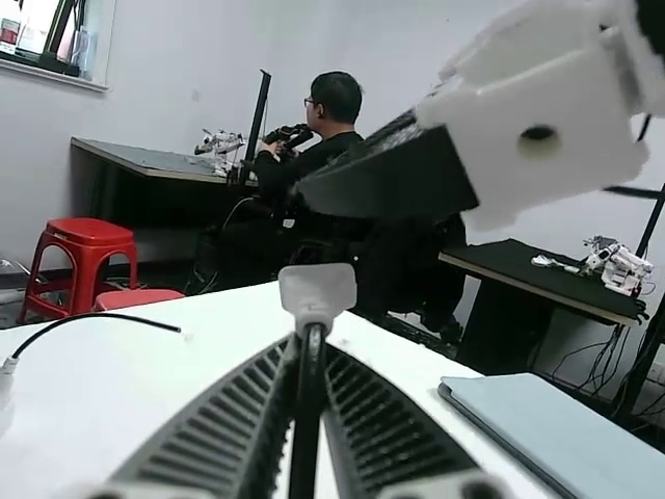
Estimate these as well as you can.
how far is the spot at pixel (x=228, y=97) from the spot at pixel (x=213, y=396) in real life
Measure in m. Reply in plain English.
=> Just about 2.472 m.
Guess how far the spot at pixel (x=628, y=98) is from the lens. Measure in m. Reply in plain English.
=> Roughly 0.098 m.
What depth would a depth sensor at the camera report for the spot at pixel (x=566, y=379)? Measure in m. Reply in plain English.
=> Roughly 2.143 m from the viewpoint.
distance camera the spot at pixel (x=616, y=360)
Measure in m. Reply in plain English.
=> 2.035 m from the camera.
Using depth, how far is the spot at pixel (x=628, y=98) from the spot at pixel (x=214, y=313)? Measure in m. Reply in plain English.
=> Roughly 0.577 m in a straight line.
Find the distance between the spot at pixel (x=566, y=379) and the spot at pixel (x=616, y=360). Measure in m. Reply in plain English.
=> I'd say 0.227 m.
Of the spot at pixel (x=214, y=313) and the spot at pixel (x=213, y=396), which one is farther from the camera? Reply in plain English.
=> That's the spot at pixel (x=214, y=313).
